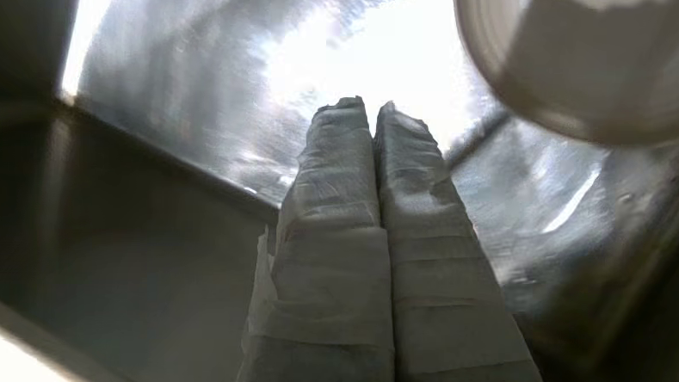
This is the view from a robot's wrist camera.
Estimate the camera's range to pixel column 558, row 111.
35.7cm
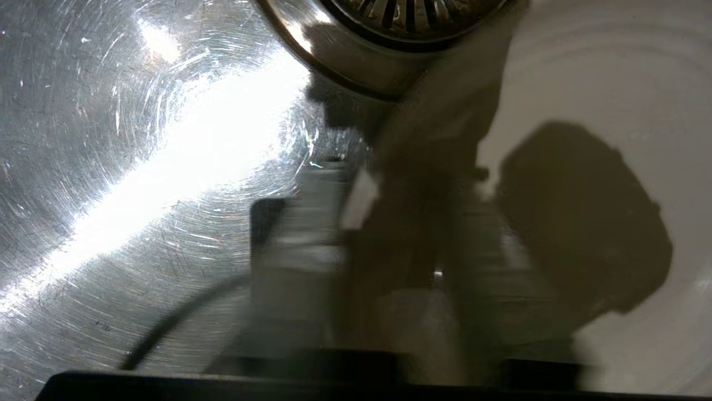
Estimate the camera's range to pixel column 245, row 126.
11.6cm
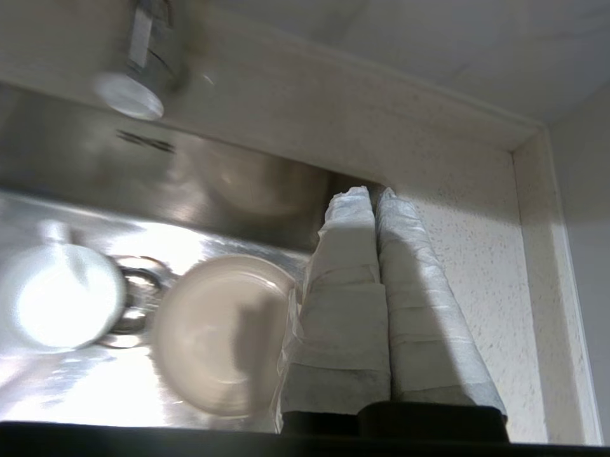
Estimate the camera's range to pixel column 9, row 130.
40.3cm
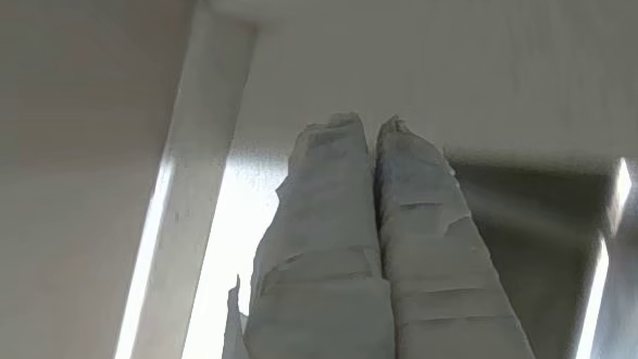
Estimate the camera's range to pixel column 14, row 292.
47.2cm
